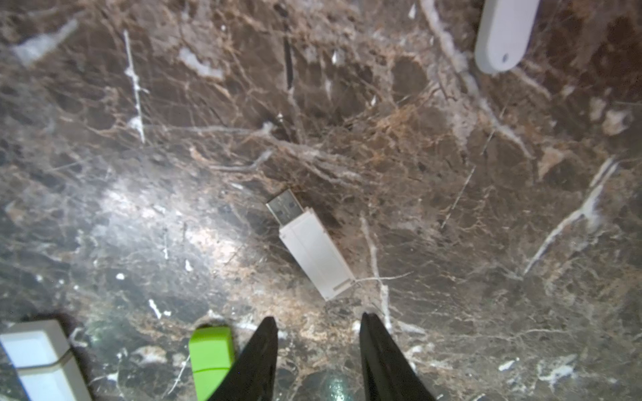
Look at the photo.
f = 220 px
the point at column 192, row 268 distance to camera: 10 centimetres
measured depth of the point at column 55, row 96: 8 centimetres
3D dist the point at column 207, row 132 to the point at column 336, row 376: 14 centimetres
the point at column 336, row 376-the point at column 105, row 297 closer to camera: The point at column 105, row 297
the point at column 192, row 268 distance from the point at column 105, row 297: 4 centimetres
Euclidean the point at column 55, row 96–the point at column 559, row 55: 20 centimetres
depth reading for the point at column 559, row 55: 10 centimetres
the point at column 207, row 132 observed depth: 9 centimetres
